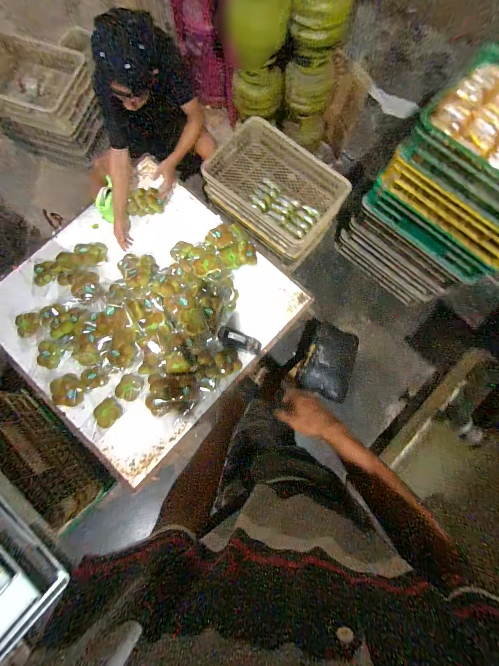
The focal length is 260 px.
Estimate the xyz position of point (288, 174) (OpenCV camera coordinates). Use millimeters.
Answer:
(211, -863, 1391)

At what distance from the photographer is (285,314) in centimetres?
130.4

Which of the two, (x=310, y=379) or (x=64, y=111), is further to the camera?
(x=64, y=111)

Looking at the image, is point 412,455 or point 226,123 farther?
point 226,123

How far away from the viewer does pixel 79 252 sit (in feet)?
4.174

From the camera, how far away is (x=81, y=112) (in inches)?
59.38

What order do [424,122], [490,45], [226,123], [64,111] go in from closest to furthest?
[424,122] → [490,45] → [64,111] → [226,123]

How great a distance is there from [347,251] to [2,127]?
2232 millimetres

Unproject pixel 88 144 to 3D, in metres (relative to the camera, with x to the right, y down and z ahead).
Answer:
(-1.042, -1.216, 1.655)

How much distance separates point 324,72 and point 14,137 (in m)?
1.892

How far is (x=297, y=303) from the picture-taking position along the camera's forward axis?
1293 millimetres

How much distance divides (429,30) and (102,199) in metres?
1.611

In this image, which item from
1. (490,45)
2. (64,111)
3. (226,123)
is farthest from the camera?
(226,123)

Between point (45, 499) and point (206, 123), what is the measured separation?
86.84 inches

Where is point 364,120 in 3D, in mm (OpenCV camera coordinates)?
(662, -1217, 1470)

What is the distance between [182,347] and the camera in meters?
1.125

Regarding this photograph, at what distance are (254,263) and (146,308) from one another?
0.560m

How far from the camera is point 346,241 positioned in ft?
4.863

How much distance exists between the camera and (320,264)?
162.5 cm

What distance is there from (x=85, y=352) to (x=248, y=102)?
1.509m

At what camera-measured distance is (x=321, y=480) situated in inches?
18.87

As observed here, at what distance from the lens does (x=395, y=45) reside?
3.849 ft

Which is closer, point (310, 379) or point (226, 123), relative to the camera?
point (310, 379)
